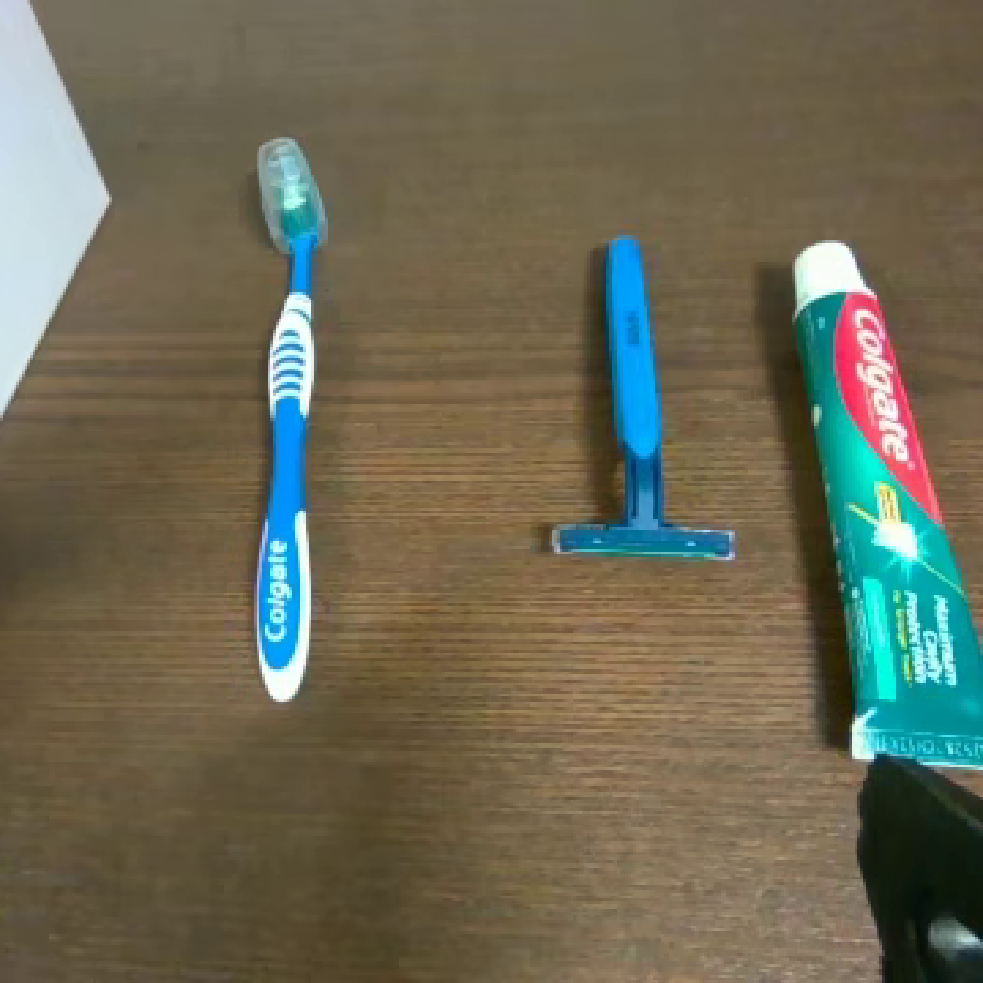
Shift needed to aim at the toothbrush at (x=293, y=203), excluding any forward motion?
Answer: Left 1.3 in; up 1.4 in.
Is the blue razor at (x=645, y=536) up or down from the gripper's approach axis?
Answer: Down.
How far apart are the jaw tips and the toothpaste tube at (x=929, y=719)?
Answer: 5.8 in.
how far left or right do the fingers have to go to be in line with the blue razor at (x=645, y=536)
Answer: Right 2.4 in.
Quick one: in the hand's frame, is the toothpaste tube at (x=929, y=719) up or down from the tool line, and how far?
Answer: Down 2.0 in.
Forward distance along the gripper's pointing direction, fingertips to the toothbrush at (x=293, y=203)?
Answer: 8.9 in.
